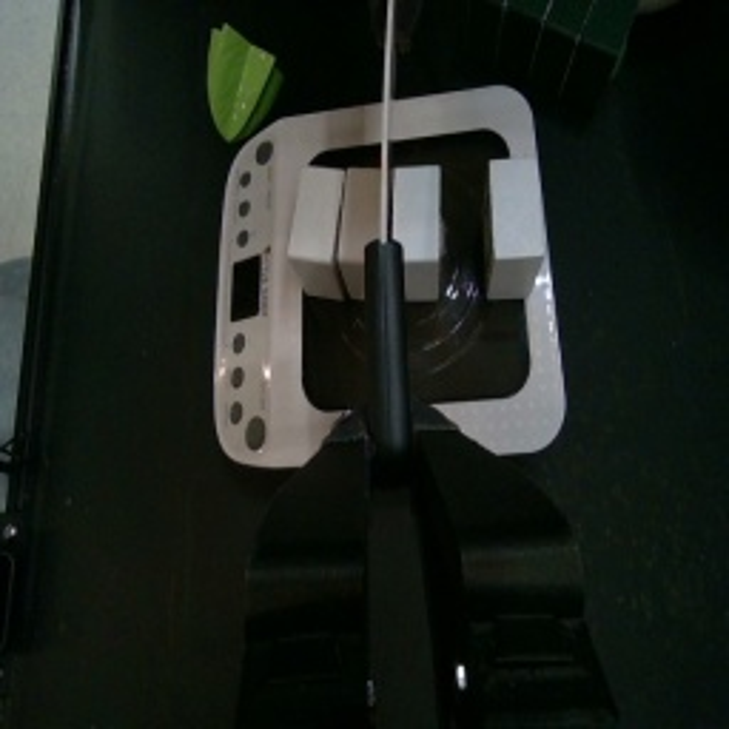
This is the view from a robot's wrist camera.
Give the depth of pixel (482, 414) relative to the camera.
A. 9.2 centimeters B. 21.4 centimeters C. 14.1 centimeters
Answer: B
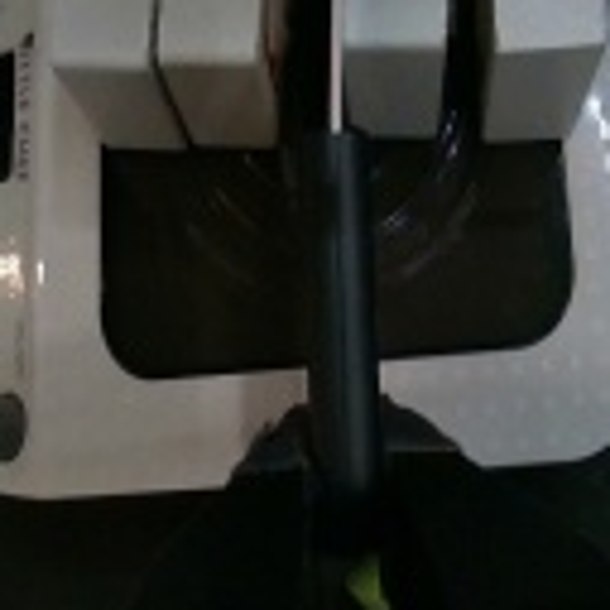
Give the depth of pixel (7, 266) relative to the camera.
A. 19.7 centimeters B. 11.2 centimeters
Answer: A
